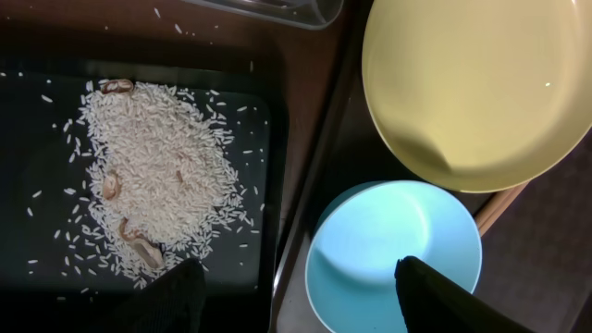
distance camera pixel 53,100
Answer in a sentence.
Measured from the camera, pixel 53,100 is 19.6 centimeters away.
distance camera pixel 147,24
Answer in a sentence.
Measured from the camera, pixel 147,24 is 19.6 centimeters away.
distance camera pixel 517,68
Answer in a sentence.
Measured from the camera, pixel 517,68 is 22.1 centimeters away.
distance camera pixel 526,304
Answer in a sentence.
Measured from the camera, pixel 526,304 is 26.7 centimeters away.
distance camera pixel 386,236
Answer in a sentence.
Measured from the camera, pixel 386,236 is 23.8 centimeters away.
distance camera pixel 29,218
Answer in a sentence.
Measured from the camera, pixel 29,218 is 20.9 centimeters away.
